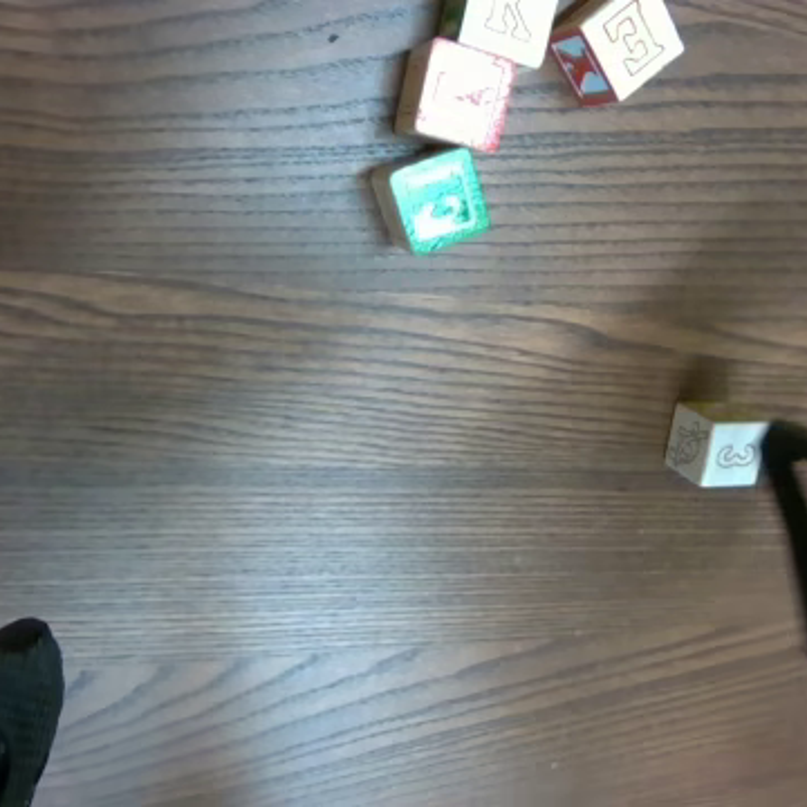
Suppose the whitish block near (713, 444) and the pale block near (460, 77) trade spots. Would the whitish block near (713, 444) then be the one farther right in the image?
No
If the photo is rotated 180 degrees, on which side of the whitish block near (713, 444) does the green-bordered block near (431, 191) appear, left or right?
Right
